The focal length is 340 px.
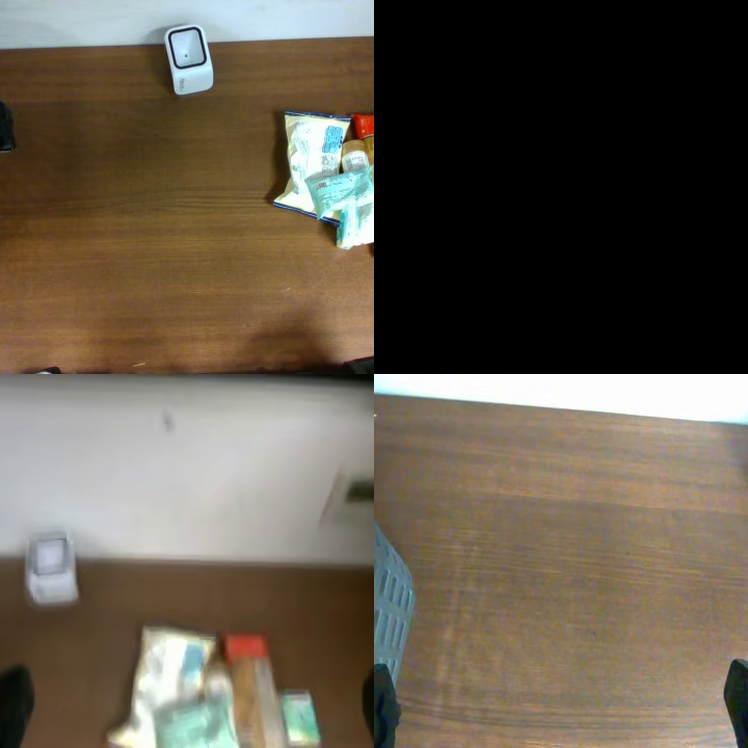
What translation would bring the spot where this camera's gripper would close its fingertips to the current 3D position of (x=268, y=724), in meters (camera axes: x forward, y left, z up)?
(0.424, -0.125, -0.220)

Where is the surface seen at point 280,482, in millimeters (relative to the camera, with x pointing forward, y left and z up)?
(677, -192, 159)

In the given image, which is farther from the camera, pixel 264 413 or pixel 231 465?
pixel 231 465

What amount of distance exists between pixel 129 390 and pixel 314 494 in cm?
41.6

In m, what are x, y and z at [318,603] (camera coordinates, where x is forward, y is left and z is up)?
(0.755, -0.299, -0.095)

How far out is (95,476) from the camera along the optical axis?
66.3 centimetres

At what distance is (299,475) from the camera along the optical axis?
0.666m

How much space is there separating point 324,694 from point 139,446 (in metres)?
0.562

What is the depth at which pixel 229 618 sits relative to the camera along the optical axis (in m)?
0.714

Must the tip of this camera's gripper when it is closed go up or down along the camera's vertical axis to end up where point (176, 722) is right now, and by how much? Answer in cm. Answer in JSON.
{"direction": "down", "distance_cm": 20.3}

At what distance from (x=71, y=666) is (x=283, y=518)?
0.528 m

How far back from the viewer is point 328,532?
2.528 ft

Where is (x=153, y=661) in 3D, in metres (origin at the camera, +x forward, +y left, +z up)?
(0.587, 0.058, -0.174)

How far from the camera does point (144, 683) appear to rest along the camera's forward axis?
0.560 m

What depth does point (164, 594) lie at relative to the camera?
0.755 m

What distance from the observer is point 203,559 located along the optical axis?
823mm

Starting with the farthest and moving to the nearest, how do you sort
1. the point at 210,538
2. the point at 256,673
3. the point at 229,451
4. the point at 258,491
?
the point at 210,538, the point at 258,491, the point at 229,451, the point at 256,673

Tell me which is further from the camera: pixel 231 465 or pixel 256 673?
pixel 231 465

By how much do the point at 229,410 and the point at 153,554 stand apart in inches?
14.61

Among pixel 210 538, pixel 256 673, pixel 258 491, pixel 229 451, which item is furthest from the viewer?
pixel 210 538

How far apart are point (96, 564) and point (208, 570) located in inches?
10.49

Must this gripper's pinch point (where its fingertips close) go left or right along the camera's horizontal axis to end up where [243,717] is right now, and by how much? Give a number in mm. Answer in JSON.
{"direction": "right", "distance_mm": 87}

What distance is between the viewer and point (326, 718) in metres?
0.566

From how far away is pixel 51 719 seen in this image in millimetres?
548

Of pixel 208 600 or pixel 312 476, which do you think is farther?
pixel 208 600

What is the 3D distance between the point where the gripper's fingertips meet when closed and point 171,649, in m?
0.518

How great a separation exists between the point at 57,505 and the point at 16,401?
0.684 ft
